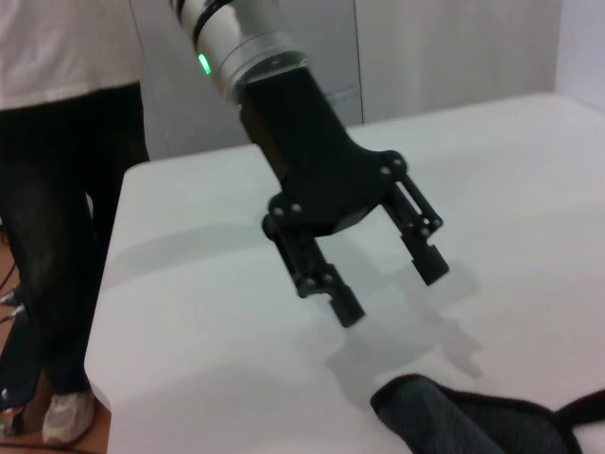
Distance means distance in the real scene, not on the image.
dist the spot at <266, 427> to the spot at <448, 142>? ~1.5 ft
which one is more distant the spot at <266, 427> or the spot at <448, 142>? the spot at <448, 142>
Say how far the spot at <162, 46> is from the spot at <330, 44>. ~1.9 ft
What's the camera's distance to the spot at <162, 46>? ~6.1 ft
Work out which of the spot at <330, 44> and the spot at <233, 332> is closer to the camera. the spot at <233, 332>
